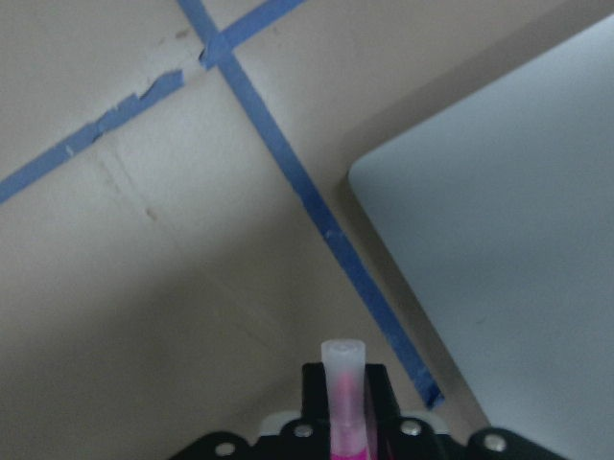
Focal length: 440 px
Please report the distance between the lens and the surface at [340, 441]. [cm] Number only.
11
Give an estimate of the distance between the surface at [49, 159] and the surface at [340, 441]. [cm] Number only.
20
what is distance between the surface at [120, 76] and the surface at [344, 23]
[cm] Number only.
11
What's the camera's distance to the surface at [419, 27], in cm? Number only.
20
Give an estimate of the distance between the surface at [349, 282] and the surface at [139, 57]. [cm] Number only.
15
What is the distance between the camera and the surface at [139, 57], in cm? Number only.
21
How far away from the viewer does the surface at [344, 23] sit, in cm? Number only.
20
